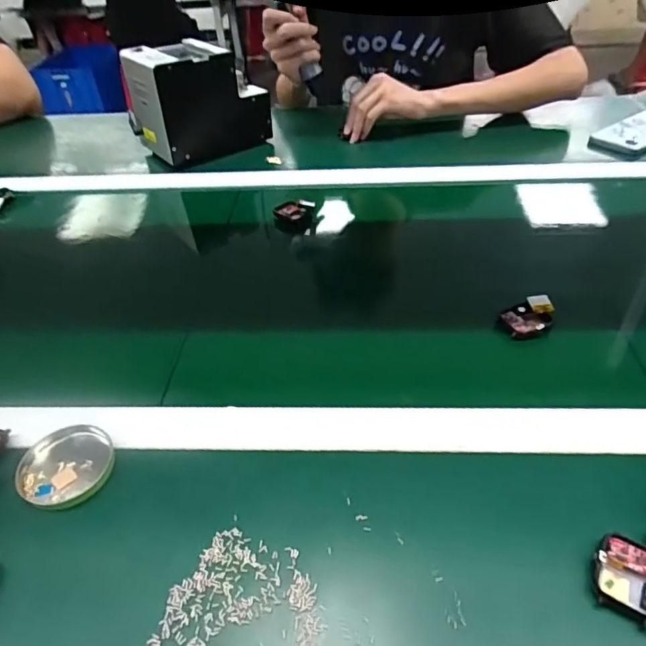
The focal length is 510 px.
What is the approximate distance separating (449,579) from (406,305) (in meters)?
0.894

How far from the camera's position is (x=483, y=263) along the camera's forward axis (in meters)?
1.184

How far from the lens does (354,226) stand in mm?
1081

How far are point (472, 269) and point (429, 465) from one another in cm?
88.7

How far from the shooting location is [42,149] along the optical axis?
1064mm

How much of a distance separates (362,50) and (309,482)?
2.743ft

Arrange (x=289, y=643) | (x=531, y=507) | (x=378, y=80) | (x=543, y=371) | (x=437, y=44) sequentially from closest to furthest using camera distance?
(x=289, y=643) → (x=531, y=507) → (x=543, y=371) → (x=378, y=80) → (x=437, y=44)

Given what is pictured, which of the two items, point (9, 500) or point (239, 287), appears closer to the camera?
point (9, 500)

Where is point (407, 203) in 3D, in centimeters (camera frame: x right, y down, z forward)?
(18.7, -26.6, 113.7)

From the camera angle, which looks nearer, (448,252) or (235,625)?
(235,625)

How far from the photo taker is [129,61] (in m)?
0.733

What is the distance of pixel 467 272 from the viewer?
1.186m

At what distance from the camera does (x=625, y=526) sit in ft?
1.081

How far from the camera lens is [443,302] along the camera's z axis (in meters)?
1.192

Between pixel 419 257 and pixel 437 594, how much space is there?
3.021ft

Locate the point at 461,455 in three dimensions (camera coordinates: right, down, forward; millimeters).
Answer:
(103, 98, 379)

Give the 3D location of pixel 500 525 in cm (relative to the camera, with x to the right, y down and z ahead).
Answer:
(11.6, 13.3, 33.6)

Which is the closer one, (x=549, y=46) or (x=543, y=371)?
(x=543, y=371)

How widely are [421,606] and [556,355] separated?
0.259 m

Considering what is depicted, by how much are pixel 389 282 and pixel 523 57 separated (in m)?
0.496

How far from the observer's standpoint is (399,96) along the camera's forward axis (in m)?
0.787

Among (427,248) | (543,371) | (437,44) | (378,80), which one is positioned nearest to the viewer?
(543,371)

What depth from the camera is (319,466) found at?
1.225 feet
